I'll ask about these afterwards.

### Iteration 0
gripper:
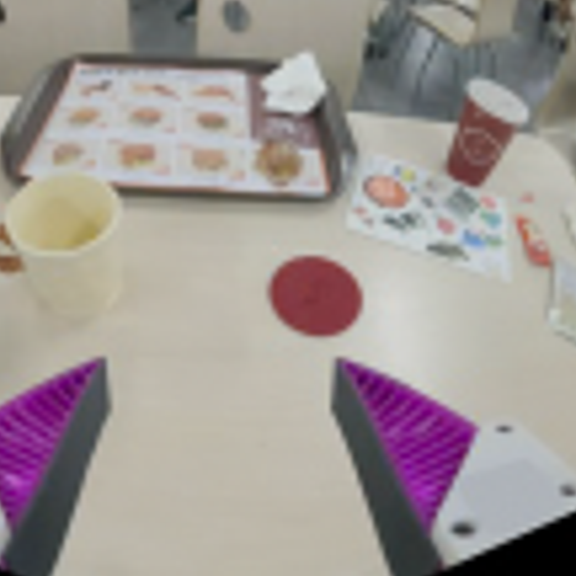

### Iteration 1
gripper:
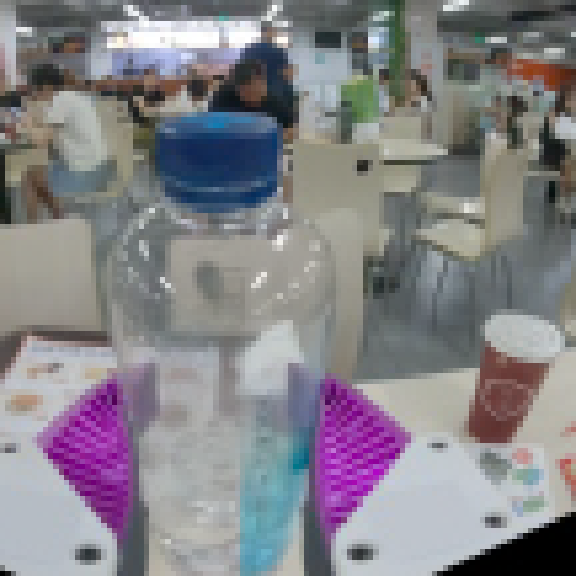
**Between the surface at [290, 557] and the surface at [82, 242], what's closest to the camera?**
The surface at [290, 557] is closer.

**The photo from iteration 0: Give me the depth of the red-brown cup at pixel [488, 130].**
Somewhere near 505 mm.

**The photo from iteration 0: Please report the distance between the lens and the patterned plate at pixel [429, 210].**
Its depth is about 544 mm.

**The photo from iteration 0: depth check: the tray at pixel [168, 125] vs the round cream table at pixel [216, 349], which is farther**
The tray, it's more distant.

